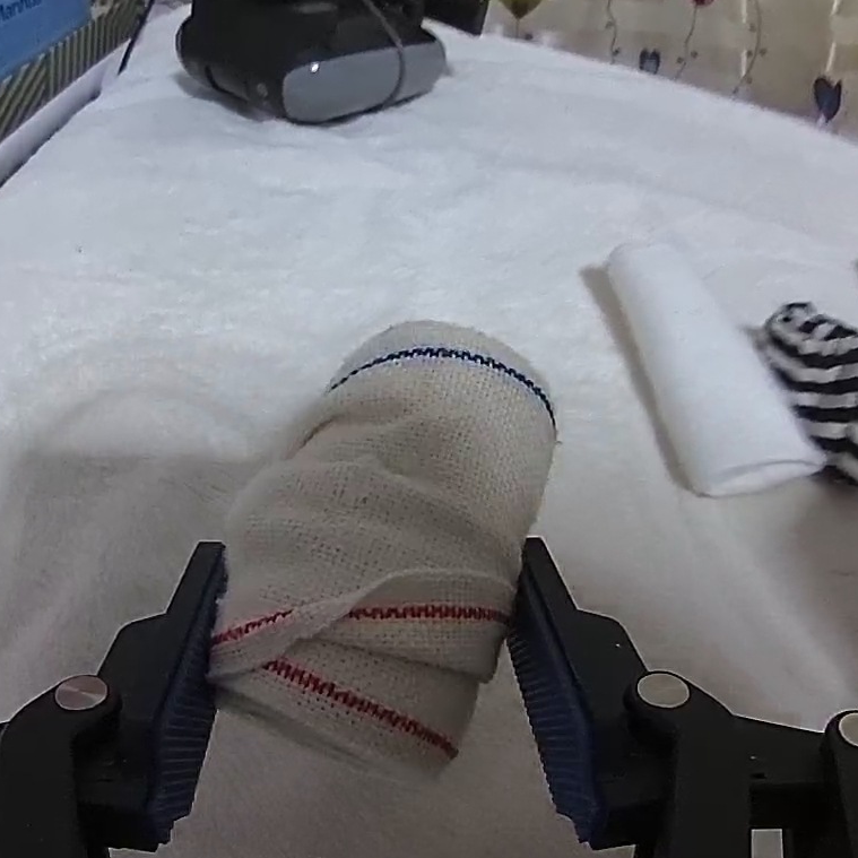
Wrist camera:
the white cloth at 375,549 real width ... 4 cm.
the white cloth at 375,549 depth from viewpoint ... 9 cm.
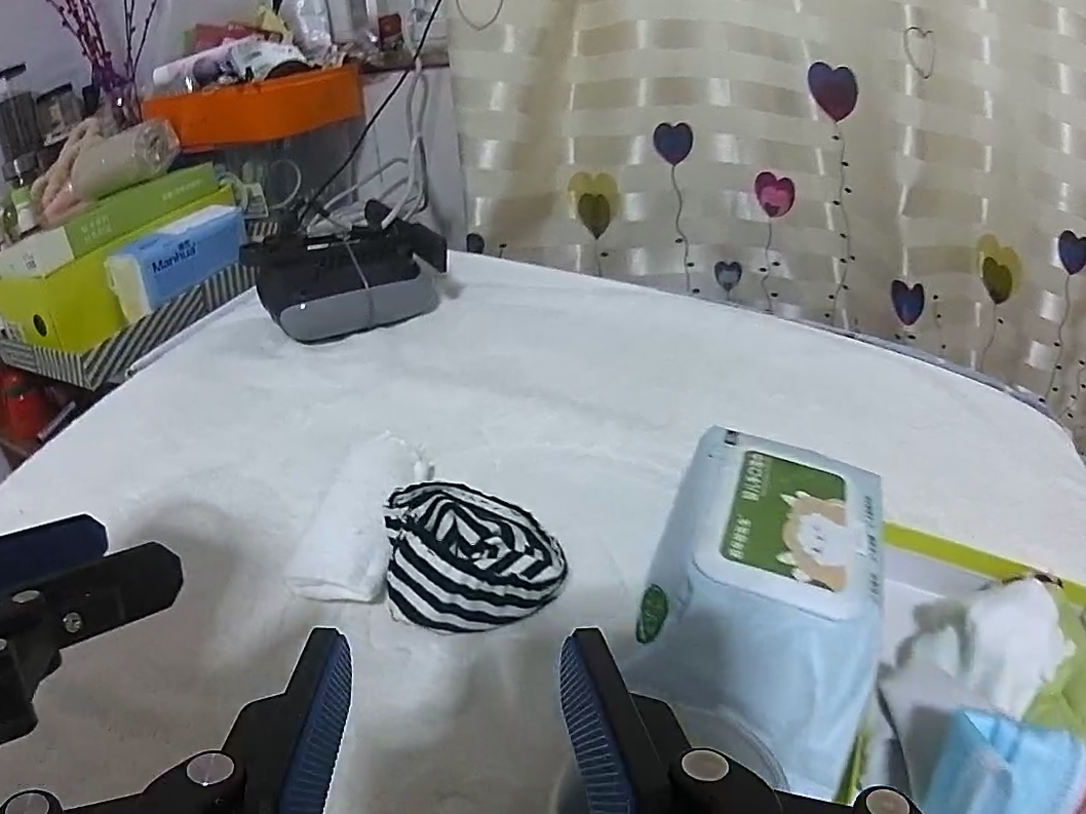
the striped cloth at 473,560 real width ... 8 cm.
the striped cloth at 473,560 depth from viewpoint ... 26 cm.
